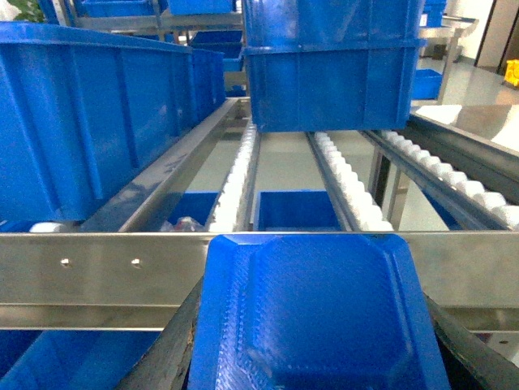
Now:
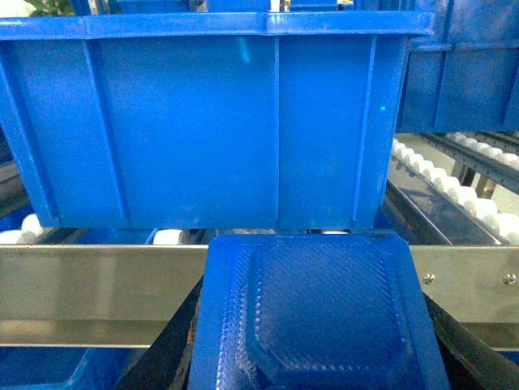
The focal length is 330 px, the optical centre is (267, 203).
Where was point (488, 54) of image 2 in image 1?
[338, 56]
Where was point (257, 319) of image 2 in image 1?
moved
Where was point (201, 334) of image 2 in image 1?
on the gripper
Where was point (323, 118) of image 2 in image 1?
out of view
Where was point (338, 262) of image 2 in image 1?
on the gripper
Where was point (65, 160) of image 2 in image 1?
out of view
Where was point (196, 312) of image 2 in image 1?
on the gripper
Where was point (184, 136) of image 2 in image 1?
out of view
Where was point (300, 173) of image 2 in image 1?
out of view
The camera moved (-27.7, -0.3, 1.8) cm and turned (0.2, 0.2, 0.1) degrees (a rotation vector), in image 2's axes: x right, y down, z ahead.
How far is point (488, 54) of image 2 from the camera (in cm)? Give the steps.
Match in image 1: (338, 56)
Lens distortion: small
Without the rotation = (338, 56) rotated by (-0.2, -0.2, -0.1) degrees = (336, 57)
Disparity in x = 336 - 488 = -152 px
Pixels from centre = 336 - 267 = 69 px
Depth = (focal length · move right - pixels from centre · move ahead) / disparity = (330 · (-27.7) - 69 · 1.8) / (-152) = (-9141 - 124.2) / (-152) = -9265.2 / (-152) = 61.0 cm
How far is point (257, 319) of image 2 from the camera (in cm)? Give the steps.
Match in image 1: it moved, so can't triangulate
Estimated depth ≈ 6.4 cm
